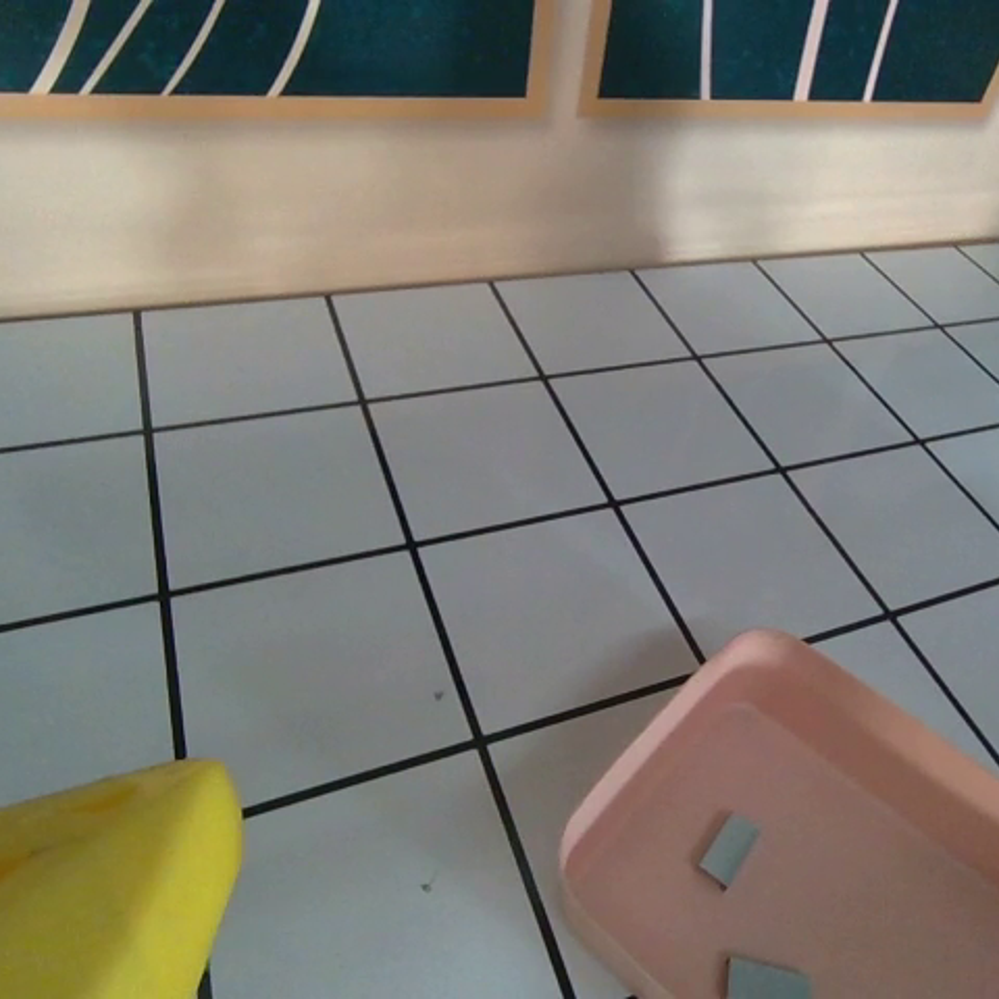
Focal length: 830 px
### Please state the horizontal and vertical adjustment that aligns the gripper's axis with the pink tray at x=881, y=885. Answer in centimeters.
9.2 centimeters right / 18.2 centimeters down.

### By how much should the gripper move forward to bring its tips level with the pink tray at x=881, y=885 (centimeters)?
13.5 centimeters.

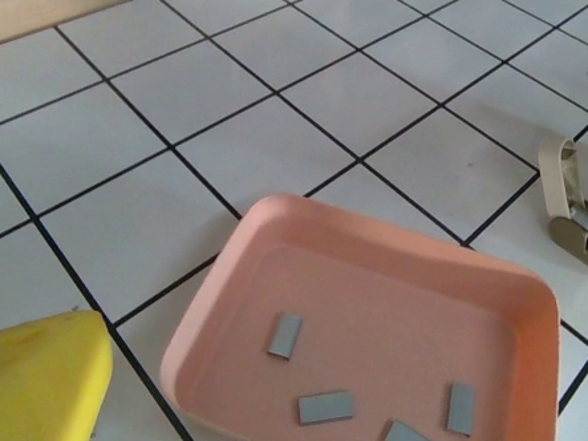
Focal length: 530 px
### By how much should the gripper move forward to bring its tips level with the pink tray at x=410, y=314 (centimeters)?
16.8 centimeters.

